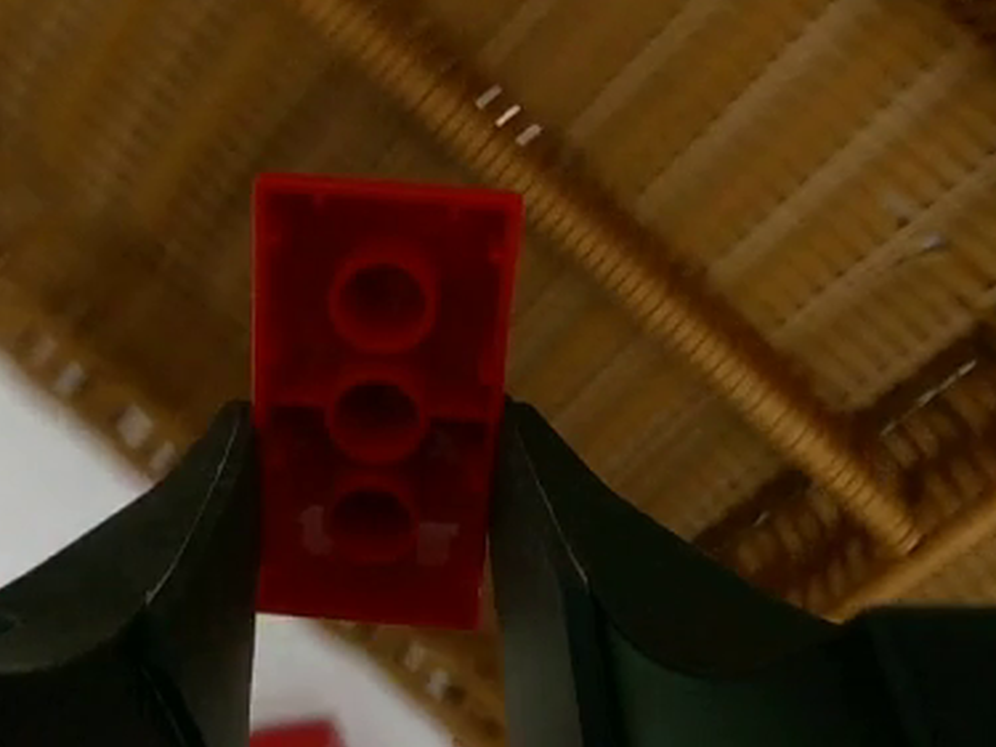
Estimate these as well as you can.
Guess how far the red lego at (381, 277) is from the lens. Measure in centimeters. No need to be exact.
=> roughly 13 centimeters
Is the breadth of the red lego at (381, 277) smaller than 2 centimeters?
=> no
